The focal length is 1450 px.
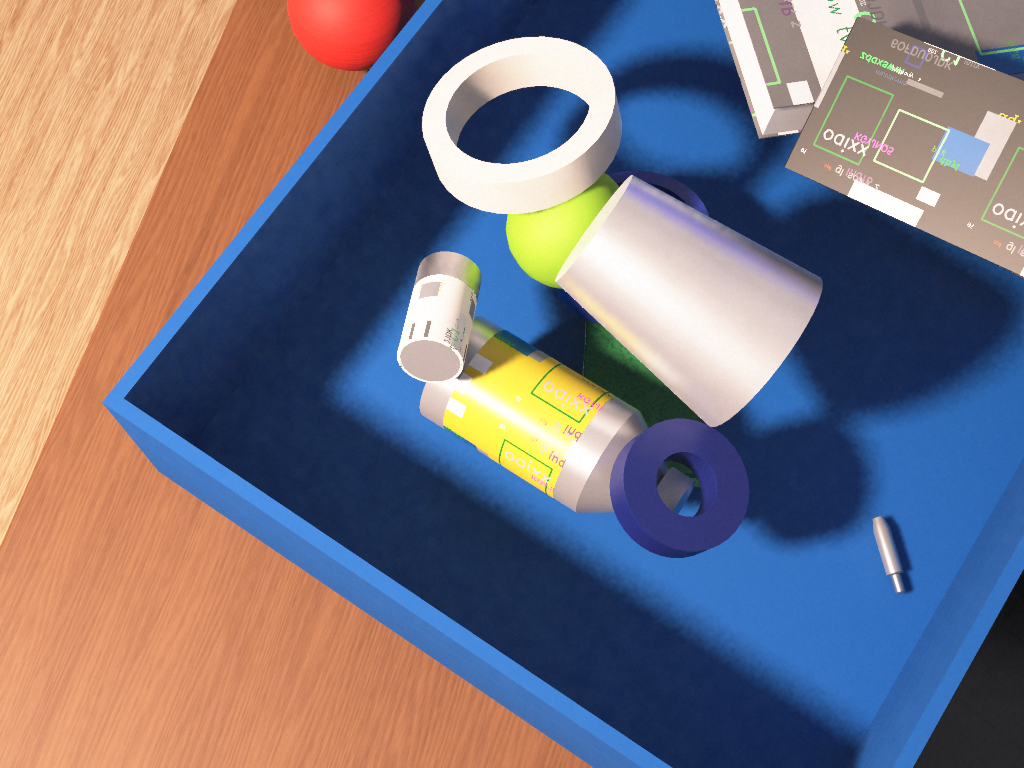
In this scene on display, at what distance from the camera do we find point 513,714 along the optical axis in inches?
29.86

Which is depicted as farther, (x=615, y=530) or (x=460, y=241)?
(x=460, y=241)

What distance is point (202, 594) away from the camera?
0.778m

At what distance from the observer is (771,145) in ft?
2.840

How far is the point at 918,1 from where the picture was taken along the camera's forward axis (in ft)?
2.541

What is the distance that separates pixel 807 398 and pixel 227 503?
324 millimetres

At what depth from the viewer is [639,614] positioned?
0.772 metres

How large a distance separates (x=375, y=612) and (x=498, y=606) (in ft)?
0.225

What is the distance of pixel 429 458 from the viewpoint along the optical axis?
80.0cm

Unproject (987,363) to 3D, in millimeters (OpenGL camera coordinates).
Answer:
(269, 12, -820)

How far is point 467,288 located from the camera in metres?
0.725

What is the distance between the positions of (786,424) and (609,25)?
274mm

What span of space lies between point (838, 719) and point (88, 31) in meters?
1.294

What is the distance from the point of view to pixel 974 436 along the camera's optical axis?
2.645 feet

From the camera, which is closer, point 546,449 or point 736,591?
point 546,449

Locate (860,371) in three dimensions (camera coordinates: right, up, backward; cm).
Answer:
(19.7, 0.7, -81.8)

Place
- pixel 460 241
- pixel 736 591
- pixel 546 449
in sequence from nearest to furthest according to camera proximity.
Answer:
pixel 546 449
pixel 736 591
pixel 460 241

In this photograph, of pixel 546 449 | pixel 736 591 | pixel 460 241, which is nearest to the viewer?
pixel 546 449

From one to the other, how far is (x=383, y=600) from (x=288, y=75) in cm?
36.1

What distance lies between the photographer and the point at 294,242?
768 mm

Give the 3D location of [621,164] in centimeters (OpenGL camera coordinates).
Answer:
(6.5, 13.0, -86.1)

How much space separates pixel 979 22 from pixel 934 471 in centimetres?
24.3
